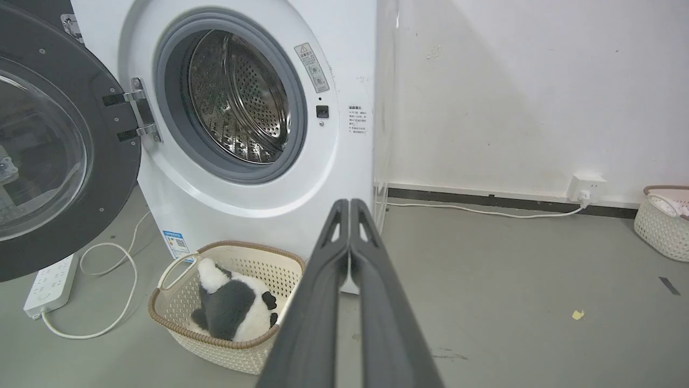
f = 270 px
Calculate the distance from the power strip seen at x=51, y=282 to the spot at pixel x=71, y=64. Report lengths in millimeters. About 689 millimeters
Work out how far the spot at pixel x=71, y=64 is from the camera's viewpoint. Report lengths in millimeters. About 440 millimeters
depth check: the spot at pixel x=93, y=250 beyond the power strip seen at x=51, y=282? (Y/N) Y
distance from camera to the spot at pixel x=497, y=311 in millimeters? About 641 millimeters
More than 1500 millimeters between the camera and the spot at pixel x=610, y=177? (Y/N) N
